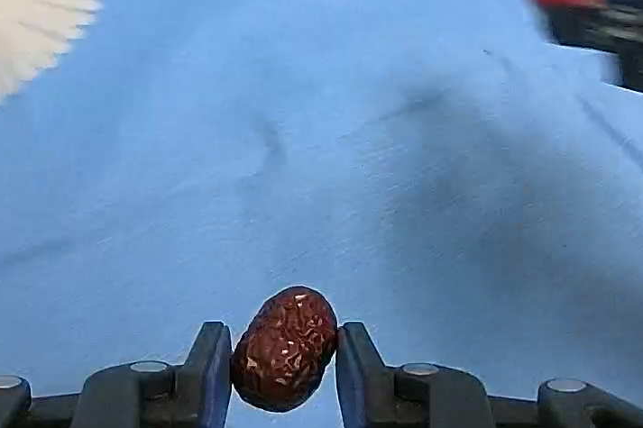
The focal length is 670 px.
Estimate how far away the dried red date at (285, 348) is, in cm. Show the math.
Actual size ~ 1.8 cm
Endpoints: (246, 329), (325, 369)
Size in the image = sqrt((325 - 246)**2 + (369 - 329)**2) = 89 px
Distance from the camera = focal length * actual size / size in the image = 670 * 1.8 / 89 = 13.6 cm
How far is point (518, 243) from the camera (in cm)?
31.8
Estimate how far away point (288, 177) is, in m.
0.34
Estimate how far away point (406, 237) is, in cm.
31.9
